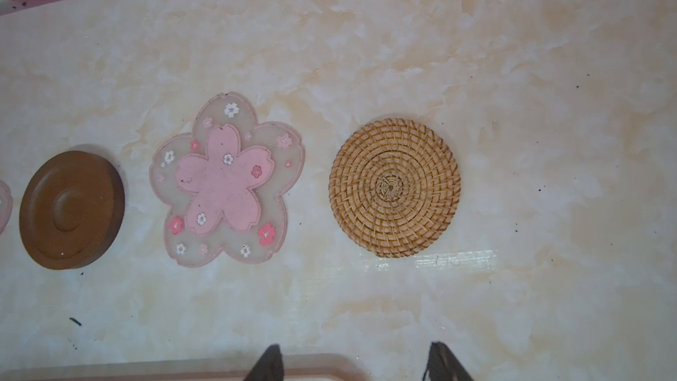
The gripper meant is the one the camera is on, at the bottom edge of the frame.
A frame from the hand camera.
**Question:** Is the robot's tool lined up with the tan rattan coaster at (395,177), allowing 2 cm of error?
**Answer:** Nope

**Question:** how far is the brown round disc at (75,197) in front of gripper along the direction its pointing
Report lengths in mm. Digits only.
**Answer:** 192

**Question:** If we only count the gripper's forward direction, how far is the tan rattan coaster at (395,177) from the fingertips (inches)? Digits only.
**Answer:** 6.4

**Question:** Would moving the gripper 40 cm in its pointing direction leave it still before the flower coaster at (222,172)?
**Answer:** Nope

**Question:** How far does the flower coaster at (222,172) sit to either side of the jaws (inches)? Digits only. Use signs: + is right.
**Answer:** -4.9

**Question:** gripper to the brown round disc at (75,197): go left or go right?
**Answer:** left

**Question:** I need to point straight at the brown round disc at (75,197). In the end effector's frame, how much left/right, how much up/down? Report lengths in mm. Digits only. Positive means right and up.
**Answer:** (-276, -40)

